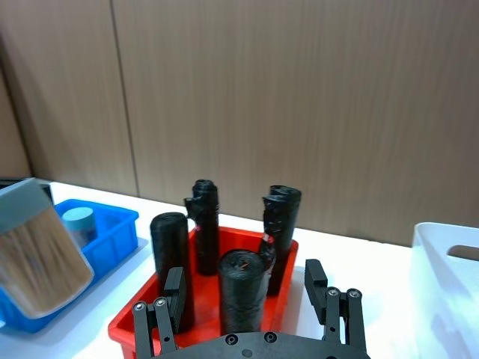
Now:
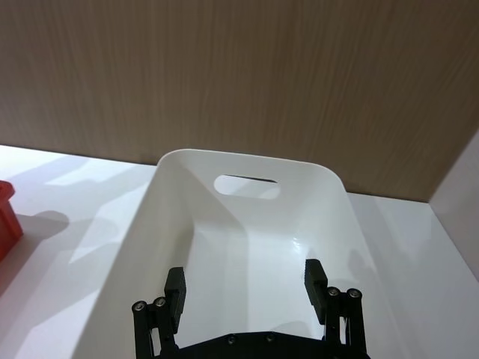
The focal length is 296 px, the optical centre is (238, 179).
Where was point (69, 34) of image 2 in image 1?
[318, 143]
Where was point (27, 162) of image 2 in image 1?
[262, 230]
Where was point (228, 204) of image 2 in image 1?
[457, 271]
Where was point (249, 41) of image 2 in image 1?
[464, 144]
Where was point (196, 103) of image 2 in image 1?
[408, 189]
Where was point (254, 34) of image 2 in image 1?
[469, 139]
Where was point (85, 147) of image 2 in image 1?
[302, 221]
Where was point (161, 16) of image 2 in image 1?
[392, 129]
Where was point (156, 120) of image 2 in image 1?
[369, 201]
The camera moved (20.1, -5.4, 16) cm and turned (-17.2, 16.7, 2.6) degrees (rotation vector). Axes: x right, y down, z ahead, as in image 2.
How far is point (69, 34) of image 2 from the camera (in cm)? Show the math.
In image 1: (318, 143)
Lens distortion: small
Without the rotation = (318, 143) rotated by (17.2, -16.7, -2.6) degrees = (228, 47)
Shift in x = 228 - 69 = 159 px
Pixels from centre = 228 - 238 = -10 px
Depth = (focal length × move right - pixels from centre × move ahead) / shift = (296 × 20.1 - (-10) × 16) / 159 = (5949.6 - (-160)) / 159 = 6109.6 / 159 = 38.4 cm
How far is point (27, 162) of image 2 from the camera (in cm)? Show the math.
In image 1: (262, 230)
Lens distortion: small
Without the rotation = (262, 230) rotated by (17.2, -16.7, -2.6) degrees = (174, 141)
Shift in x = 174 - 27 = 147 px
Pixels from centre = 174 - 238 = -64 px
Depth = (focal length × move right - pixels from centre × move ahead) / shift = (296 × 20.1 - (-64) × 16) / 147 = (5949.6 - (-1024)) / 147 = 6973.6 / 147 = 47.4 cm
